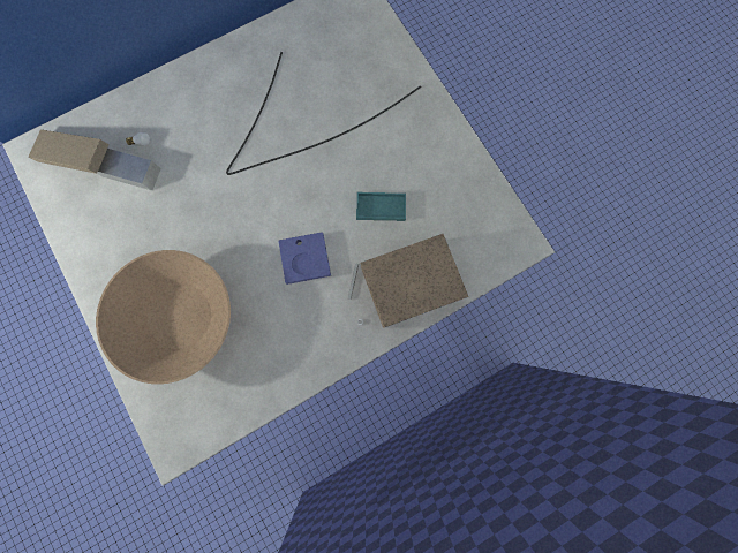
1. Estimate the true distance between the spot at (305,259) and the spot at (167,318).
roughly 10.4in
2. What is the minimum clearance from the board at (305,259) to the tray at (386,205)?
roughly 2.6in
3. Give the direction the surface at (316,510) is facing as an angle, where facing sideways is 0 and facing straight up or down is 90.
roughly 0 deg
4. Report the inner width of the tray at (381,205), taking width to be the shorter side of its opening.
roughly 1.7in
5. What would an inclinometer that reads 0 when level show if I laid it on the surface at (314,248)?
roughly 1 deg
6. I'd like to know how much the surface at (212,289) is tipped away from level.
roughly 47 deg
